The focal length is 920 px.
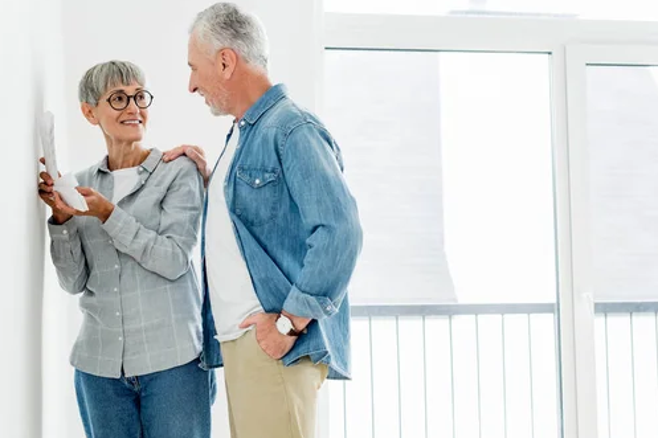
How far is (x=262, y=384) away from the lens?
6.20 feet

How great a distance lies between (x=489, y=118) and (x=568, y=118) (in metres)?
0.27

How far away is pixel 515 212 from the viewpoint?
3.20 m

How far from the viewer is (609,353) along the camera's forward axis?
3.25m

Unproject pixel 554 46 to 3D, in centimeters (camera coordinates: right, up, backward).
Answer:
(78, 60, -320)

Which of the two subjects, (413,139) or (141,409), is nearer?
(141,409)

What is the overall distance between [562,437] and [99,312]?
1824 mm

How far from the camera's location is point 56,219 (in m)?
2.05

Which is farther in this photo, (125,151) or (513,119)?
(513,119)

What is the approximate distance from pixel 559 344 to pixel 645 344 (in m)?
0.34

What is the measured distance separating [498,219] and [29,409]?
1.78 meters

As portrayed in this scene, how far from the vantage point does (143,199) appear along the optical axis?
6.85ft

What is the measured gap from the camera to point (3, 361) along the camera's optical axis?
166 cm

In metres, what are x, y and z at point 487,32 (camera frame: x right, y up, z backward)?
(0.54, 0.64, -3.15)

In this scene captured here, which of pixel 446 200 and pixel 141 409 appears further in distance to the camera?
pixel 446 200

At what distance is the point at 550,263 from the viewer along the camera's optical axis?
321 cm

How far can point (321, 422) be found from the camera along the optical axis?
2927mm

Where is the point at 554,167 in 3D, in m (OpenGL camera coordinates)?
(0.78, 0.18, -3.22)

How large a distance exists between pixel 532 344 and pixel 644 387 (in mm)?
447

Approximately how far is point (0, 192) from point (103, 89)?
1.64 ft

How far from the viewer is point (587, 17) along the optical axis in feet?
10.7
